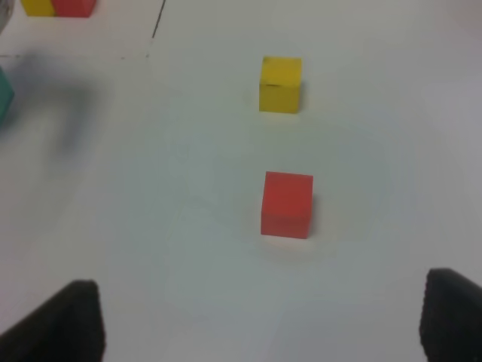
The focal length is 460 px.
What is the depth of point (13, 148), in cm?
46.0
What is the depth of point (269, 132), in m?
0.47
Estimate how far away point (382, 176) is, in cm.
43.2
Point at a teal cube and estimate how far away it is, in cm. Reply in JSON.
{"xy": [5, 88], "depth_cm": 46.9}
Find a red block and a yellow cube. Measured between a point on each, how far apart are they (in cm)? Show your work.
Red block: at (288, 191), depth ≈ 37.7 cm
Yellow cube: at (280, 83), depth ≈ 45.0 cm
Gap across the image ≈ 10.5 cm
Depth gap = 45.0 − 37.7 = 7.3 cm
Total distance = √(gap across the image² + depth gap²) = √(10.5² + 7.3²) = 12.8 cm
